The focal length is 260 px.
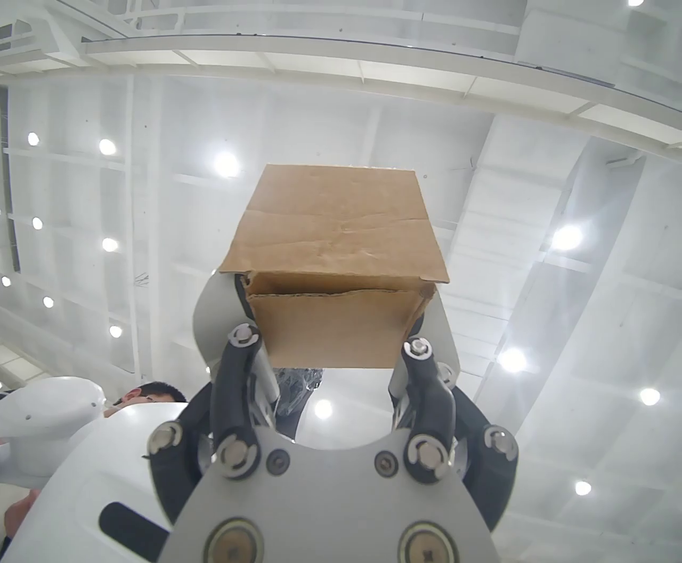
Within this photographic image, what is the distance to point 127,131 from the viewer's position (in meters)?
5.311

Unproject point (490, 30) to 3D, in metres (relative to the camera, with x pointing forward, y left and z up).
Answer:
(4.260, -2.922, 4.726)

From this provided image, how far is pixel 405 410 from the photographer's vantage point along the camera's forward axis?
0.262 feet

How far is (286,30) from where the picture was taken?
4.514 meters

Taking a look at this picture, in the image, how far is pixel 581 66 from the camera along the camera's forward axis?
3910 millimetres

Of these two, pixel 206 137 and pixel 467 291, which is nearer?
pixel 467 291

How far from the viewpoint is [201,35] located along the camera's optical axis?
4.355 meters

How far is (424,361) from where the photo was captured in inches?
3.28

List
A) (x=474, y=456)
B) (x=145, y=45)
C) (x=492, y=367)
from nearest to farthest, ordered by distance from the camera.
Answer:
(x=474, y=456) < (x=492, y=367) < (x=145, y=45)

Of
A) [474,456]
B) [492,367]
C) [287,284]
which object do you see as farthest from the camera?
[492,367]

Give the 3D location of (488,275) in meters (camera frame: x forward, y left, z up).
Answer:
(4.180, -2.603, 0.161)

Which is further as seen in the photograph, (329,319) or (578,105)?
(578,105)

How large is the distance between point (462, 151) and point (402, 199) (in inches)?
244.09

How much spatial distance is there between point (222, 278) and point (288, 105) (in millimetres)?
6422

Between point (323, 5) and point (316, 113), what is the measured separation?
6.022 ft

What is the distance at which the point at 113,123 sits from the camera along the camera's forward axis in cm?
527.0

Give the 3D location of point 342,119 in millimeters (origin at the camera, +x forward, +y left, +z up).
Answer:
(5177, -197, 3424)

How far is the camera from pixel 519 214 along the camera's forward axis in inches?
185.82

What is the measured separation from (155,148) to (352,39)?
463.3 centimetres

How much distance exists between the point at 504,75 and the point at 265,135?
4661mm

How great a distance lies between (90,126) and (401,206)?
8158 millimetres

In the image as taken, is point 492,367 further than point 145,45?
No

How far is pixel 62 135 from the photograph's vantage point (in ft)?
16.105
